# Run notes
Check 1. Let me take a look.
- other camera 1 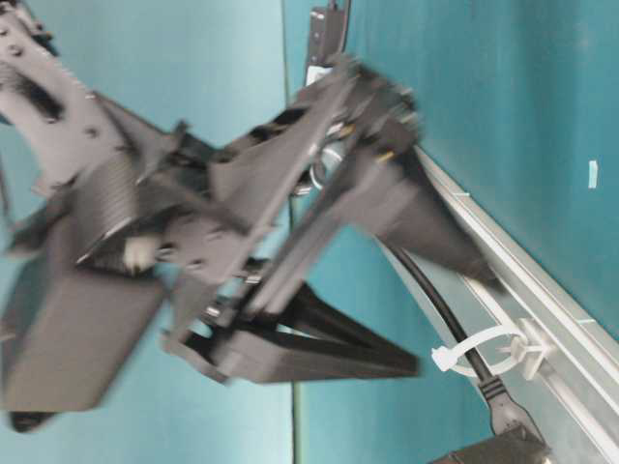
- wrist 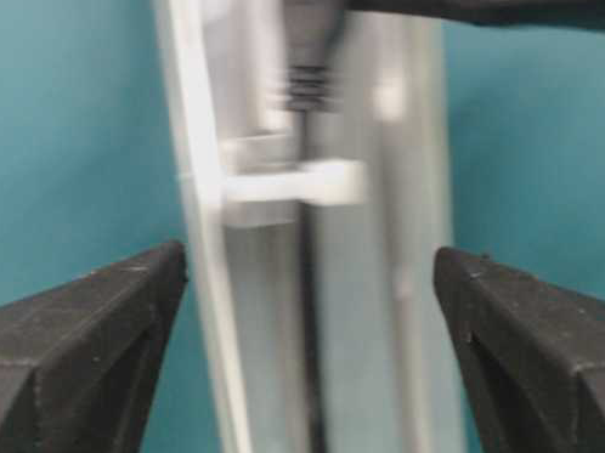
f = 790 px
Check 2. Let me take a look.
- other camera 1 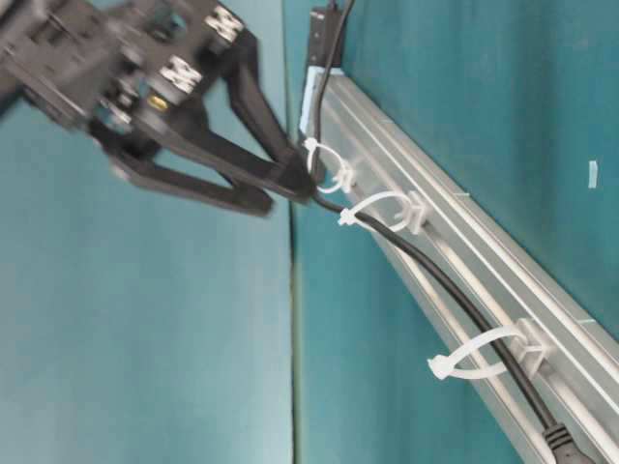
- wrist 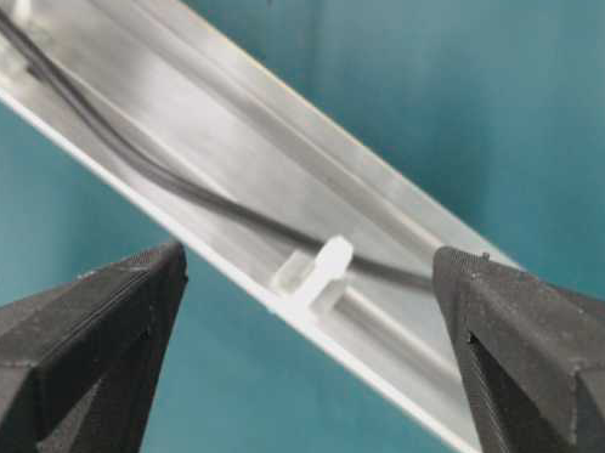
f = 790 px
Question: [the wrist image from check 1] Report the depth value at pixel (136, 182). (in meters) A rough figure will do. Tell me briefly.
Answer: Roughly 0.20 m.

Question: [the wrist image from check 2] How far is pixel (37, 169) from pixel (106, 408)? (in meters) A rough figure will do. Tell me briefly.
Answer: Just about 0.17 m.

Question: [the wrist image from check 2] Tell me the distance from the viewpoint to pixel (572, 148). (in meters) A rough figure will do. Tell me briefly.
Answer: About 0.29 m.

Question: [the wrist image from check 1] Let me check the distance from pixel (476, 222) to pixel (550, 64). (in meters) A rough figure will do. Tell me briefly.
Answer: I'd say 0.05 m.

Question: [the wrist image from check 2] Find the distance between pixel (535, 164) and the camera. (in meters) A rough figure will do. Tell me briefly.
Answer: Pixel (535, 164) sits about 0.29 m away.

